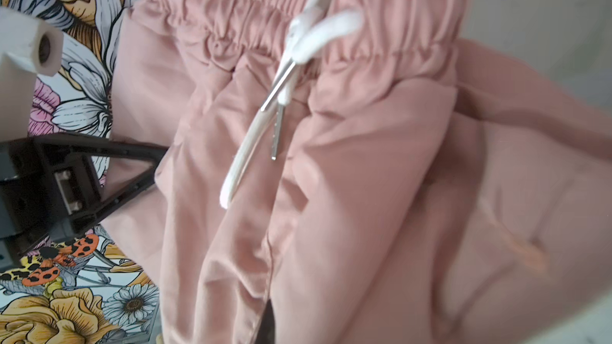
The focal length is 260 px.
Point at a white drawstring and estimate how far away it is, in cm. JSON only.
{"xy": [313, 29], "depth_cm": 7.7}
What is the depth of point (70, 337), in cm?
56.6
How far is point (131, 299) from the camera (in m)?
0.604
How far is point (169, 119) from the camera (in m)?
0.174
